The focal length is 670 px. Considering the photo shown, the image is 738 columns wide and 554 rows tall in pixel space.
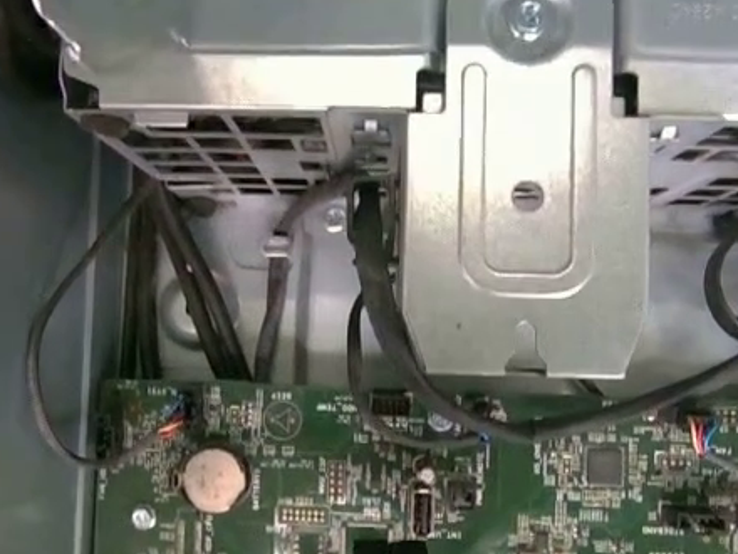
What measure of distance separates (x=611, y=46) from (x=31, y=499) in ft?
0.593

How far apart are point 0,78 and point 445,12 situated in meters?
0.103

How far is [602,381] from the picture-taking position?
0.732 ft

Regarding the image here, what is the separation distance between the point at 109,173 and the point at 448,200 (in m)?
0.131

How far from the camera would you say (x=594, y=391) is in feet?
0.698

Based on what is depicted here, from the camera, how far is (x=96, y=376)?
21.1 cm

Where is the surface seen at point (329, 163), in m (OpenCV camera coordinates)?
(-0.011, -0.030, 0.181)

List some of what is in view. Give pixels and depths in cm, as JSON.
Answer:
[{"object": "green motherboard", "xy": [567, 484], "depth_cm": 20.9}, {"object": "grey metal bracket", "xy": [530, 215], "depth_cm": 13.4}]

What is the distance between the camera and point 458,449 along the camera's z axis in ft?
0.689

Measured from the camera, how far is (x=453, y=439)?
0.210 meters

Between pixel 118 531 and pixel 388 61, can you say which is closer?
pixel 388 61

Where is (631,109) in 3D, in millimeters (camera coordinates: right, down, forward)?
(54, -34, 140)

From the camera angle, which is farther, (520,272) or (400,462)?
(400,462)

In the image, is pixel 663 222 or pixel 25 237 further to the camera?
pixel 663 222

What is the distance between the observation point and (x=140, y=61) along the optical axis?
0.457 feet

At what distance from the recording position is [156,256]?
0.231 meters

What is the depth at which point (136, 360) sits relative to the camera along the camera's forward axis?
8.89 inches
